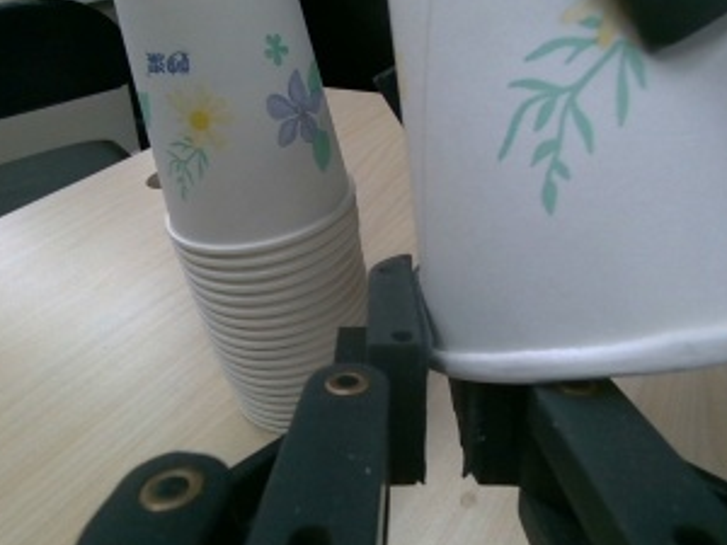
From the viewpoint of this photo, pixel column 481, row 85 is 7.5 centimeters away.
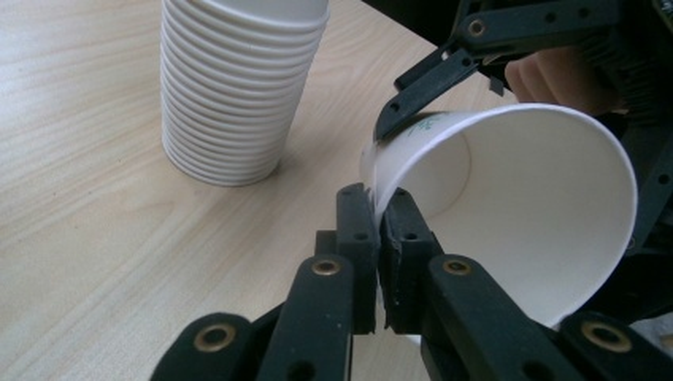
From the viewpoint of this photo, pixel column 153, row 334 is 14.1 centimeters away.
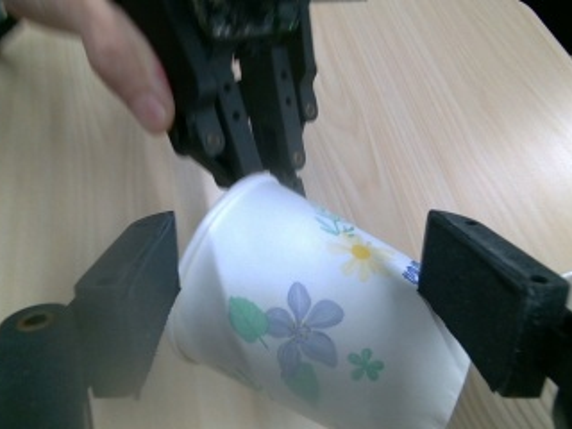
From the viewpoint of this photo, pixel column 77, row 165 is 22.6 centimeters away.
